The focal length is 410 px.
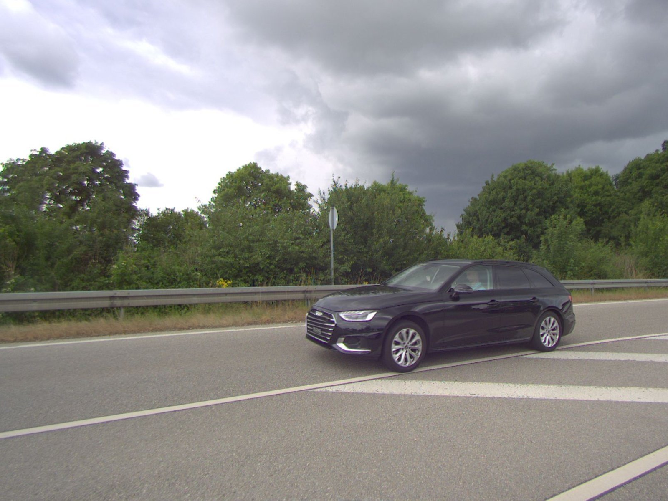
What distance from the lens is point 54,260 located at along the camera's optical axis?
891 centimetres

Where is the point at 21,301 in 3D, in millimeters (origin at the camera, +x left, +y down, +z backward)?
(5422, 853, -7467)

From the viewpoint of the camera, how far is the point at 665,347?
21.5 ft

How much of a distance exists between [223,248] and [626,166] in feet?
141

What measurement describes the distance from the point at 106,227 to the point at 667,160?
40.4 meters

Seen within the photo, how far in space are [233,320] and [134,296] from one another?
1956mm

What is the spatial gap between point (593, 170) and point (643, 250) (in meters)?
23.2

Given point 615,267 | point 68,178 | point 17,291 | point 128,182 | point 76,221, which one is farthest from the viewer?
point 128,182

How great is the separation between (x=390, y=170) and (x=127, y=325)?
27.4 ft

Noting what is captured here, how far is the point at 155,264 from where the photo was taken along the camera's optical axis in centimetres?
1032

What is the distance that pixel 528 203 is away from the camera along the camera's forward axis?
3304 centimetres

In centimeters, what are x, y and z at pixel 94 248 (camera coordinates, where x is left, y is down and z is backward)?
(569, -5, -1014)

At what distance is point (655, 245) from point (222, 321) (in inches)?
926

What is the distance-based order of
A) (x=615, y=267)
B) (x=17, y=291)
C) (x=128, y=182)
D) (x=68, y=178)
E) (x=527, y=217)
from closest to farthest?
(x=17, y=291) → (x=615, y=267) → (x=68, y=178) → (x=128, y=182) → (x=527, y=217)

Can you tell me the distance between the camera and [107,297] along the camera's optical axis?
811 cm

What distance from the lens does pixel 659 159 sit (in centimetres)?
3432

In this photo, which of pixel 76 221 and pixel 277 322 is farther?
pixel 76 221

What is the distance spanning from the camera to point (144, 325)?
7.93 metres

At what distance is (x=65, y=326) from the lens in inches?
294

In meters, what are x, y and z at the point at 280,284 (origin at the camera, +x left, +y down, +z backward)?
(1.43, 0.87, -11.14)

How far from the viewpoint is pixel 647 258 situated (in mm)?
21490

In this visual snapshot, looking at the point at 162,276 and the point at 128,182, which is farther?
the point at 128,182

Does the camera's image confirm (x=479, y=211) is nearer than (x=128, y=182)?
No
